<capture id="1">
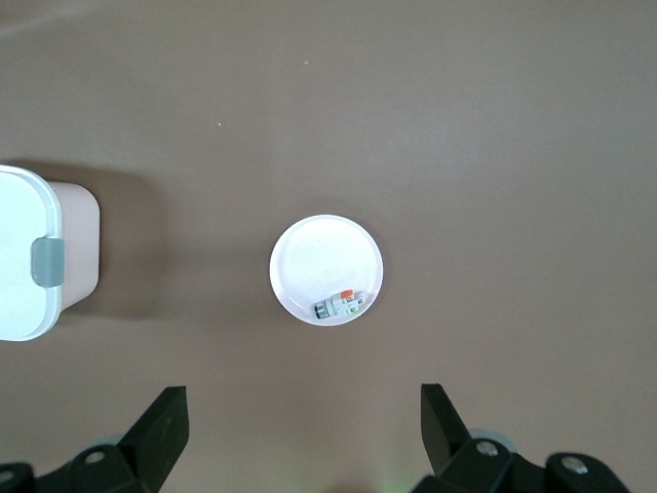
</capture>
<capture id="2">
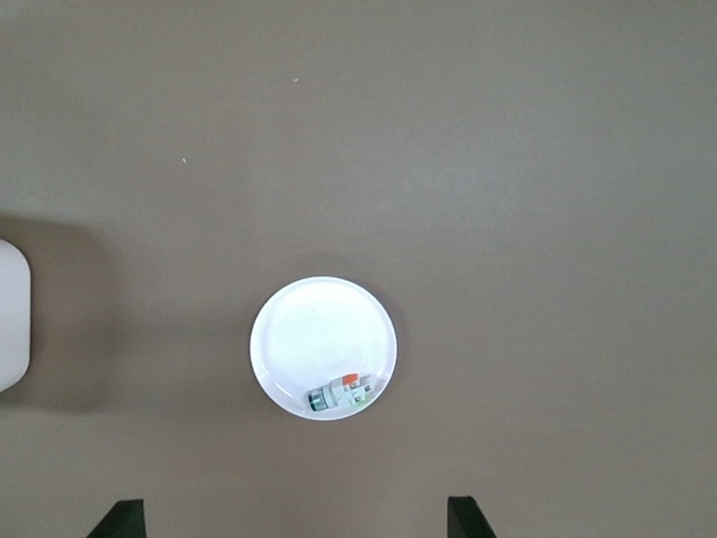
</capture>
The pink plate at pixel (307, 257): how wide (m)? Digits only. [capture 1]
0.186
